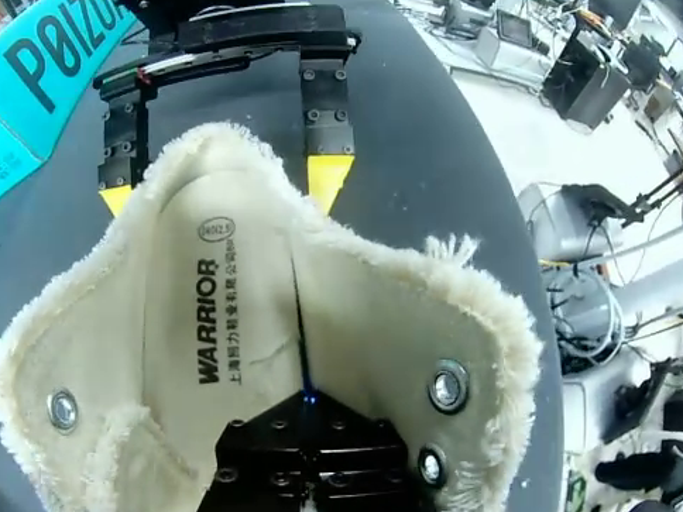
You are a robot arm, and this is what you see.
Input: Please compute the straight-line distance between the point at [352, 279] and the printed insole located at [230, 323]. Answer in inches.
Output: 2.3 inches
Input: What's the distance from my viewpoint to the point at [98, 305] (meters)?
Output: 0.063 meters
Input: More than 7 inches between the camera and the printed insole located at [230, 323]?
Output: no
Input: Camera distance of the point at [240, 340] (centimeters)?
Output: 10.8 centimeters
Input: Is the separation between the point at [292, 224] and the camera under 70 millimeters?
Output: no
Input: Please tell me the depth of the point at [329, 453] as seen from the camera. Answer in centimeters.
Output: 6.4 centimeters
